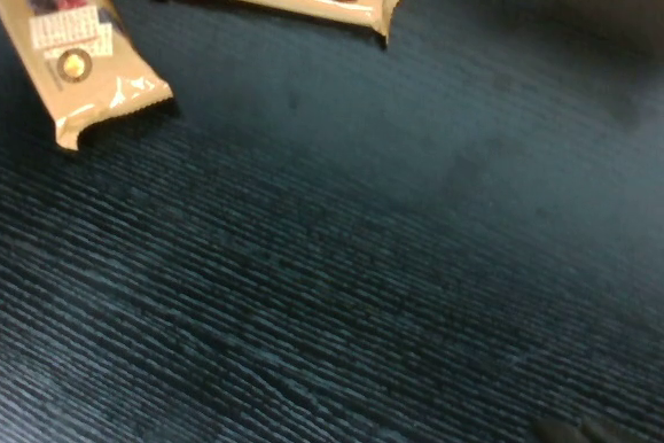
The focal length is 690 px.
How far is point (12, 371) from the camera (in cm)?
36.3
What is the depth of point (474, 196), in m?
0.360
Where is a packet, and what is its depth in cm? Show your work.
Pixel: (86, 70)
Edge pixels: (29, 73), (121, 27)
Span in pixels = √((121 − 29)² + (73 − 27)²) = 103 px
Physical span ≈ 5.4 cm
Depth = focal length × physical span ÷ span in pixels = 690 × 5.4 ÷ 103 = 36.2 cm
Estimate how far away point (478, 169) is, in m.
0.362
